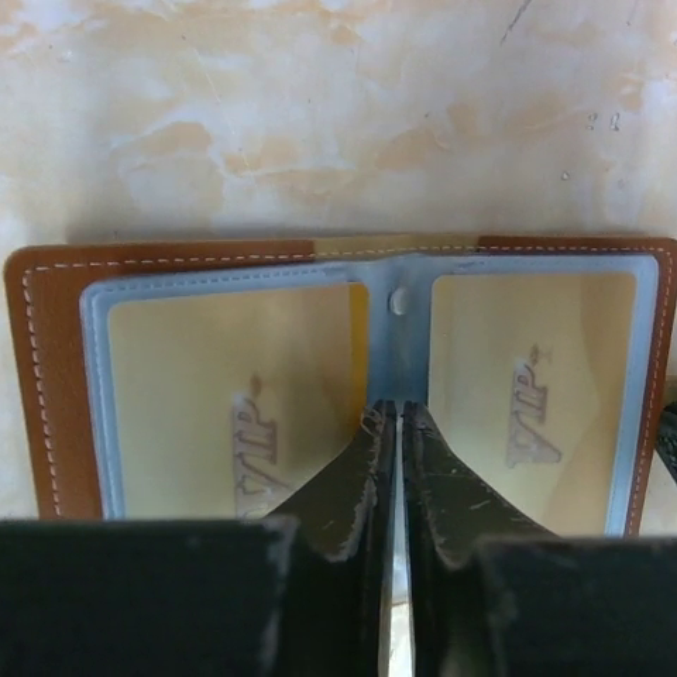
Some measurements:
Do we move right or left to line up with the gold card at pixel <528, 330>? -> Right.
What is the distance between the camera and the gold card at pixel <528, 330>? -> Roughly 5.9 inches.
